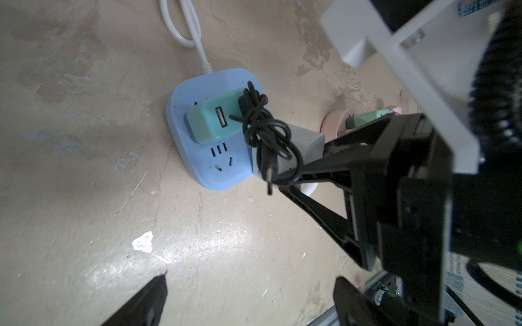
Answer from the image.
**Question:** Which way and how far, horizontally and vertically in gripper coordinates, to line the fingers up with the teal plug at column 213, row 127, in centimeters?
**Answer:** left by 2.9 centimeters, up by 4.7 centimeters

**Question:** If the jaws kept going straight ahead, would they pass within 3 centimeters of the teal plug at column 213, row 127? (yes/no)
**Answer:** no

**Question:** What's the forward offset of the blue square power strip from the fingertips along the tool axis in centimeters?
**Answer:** 9.1 centimeters

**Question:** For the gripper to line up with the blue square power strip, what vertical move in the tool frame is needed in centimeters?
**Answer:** up by 0.5 centimeters

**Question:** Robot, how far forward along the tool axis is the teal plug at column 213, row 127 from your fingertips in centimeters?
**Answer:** 6.7 centimeters

